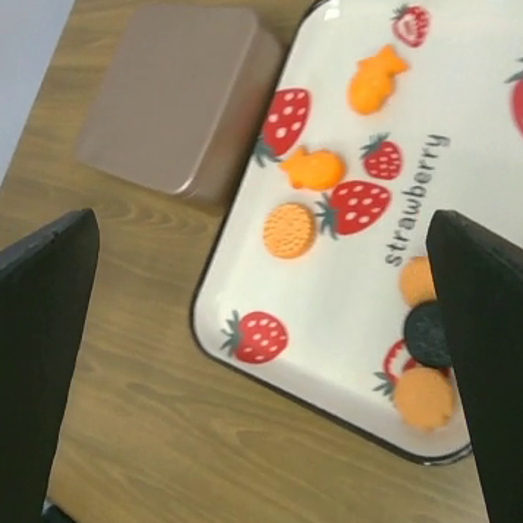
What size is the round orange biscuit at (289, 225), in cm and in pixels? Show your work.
Actual size ≈ 5.3 cm
Edge pixels: (289, 202), (289, 258)
Size in pixels = 258 - 202 = 56 px
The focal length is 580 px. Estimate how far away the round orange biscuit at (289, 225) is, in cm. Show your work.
Depth = focal length * actual size / size in pixels = 580 * 5.3 / 56 = 54.9 cm
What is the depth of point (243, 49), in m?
0.549
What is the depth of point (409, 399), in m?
0.391
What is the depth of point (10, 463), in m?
0.104
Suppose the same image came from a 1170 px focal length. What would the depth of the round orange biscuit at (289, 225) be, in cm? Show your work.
Depth = focal length * actual size / size in pixels = 1170 * 5.3 / 56 = 110.7 cm
